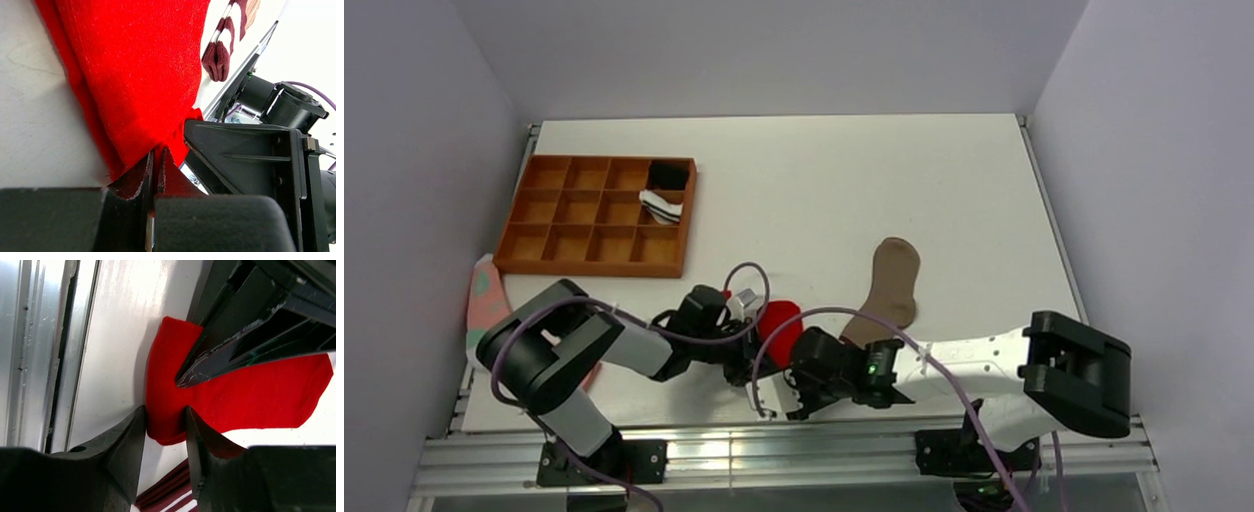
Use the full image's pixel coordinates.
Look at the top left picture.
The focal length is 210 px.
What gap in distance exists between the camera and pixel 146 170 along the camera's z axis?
0.323 ft

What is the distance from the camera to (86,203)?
3.2 centimetres

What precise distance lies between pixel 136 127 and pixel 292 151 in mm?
112

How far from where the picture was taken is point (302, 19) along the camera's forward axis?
0.529m

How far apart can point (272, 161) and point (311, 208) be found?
0.039 meters

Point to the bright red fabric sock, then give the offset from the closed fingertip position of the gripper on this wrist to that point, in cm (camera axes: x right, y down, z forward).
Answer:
(131, 68), offset (-0.8, -4.1, -6.7)

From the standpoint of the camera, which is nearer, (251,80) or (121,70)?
(121,70)

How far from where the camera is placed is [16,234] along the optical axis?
2.9 centimetres

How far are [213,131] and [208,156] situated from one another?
0.019 meters

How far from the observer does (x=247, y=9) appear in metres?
0.176

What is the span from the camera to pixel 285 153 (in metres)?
0.147

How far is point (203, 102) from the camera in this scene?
0.247 meters

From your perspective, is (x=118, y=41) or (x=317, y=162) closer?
(x=118, y=41)

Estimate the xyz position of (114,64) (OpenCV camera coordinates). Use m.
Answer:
(-0.019, -0.022, 0.072)

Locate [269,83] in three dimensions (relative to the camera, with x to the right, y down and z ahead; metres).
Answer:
(0.198, -0.085, 0.395)

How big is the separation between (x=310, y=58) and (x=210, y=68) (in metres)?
0.553

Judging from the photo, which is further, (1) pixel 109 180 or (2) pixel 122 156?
(1) pixel 109 180

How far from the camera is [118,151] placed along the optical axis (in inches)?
3.95
